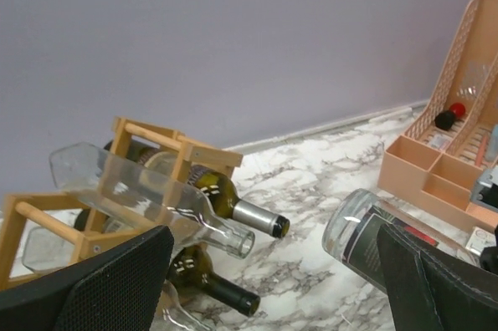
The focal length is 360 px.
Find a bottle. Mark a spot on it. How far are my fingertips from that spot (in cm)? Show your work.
Where the fingertips would meet: pixel (274, 232), depth ≈ 14.9 cm
Bottle: pixel (102, 185), depth ≈ 41.0 cm
Forward = object depth - fingertip depth = 41.0 - 14.9 = 26.1 cm
Right of the fingertips ≈ -20.8 cm
Down from the fingertips ≈ -2.0 cm
Straight-line distance = sqrt(forward^2 + right^2 + down^2) = sqrt(26.1^2 + (-20.8)^2 + (-2.0)^2) = 33.4 cm
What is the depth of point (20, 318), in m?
0.065
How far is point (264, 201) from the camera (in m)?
0.681
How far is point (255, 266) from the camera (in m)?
0.584
